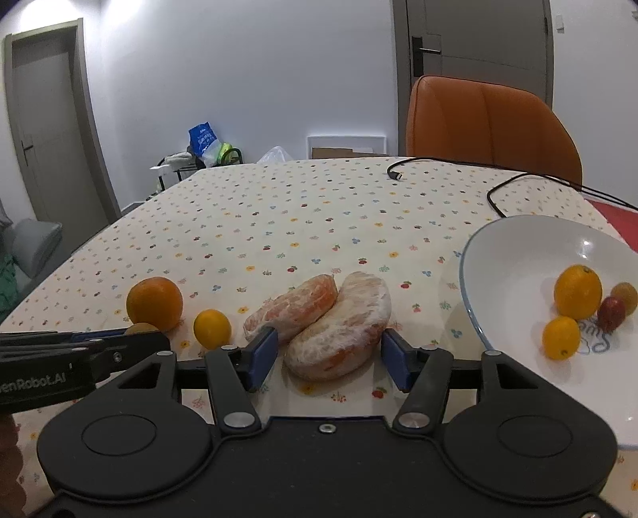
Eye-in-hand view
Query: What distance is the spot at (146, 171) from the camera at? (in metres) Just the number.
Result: 2.106
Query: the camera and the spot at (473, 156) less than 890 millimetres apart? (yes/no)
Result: Yes
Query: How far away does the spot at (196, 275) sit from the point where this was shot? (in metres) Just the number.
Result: 0.242
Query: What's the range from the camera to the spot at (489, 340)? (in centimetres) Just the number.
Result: 11.6
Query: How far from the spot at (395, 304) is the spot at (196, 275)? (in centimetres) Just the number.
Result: 16.7
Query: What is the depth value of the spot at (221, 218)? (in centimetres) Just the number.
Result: 33.4
